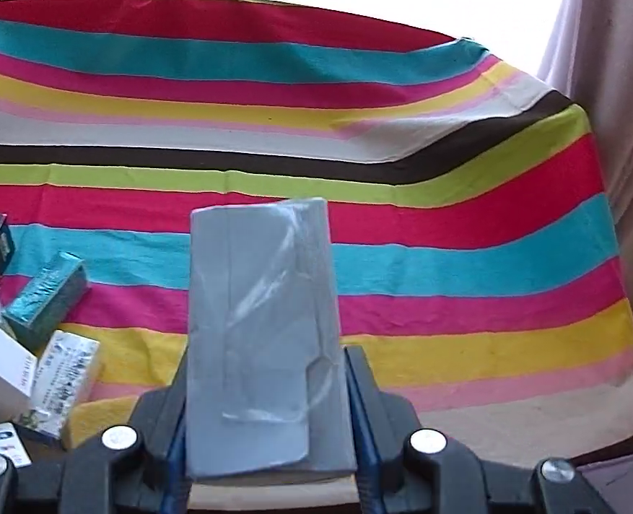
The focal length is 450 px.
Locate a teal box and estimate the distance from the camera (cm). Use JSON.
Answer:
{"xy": [46, 296], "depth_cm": 25.7}

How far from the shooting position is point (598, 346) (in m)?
0.354

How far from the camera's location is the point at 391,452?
0.078 metres

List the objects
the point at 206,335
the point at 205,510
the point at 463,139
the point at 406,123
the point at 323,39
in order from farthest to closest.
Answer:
the point at 323,39 → the point at 406,123 → the point at 463,139 → the point at 205,510 → the point at 206,335

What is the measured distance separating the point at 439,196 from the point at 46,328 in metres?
0.412

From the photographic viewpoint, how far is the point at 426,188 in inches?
19.62

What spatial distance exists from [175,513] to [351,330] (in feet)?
0.874

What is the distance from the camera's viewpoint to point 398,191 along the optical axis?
1.620 feet

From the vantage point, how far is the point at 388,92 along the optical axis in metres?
0.608

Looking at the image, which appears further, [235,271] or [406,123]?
[406,123]

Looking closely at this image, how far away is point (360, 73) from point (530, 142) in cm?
27.9

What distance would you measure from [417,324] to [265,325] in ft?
0.898

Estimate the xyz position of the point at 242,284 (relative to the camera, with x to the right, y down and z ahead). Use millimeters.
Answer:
(-17, 6, 99)

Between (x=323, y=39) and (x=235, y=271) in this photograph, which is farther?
(x=323, y=39)

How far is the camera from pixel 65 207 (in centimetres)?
36.9

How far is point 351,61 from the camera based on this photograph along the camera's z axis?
0.610m

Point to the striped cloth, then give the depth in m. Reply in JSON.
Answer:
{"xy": [271, 128], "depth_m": 0.552}

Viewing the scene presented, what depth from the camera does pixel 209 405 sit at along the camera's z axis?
0.084 m

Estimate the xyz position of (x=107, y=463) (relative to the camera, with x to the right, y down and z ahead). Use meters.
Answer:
(-0.037, 0.038, 0.068)
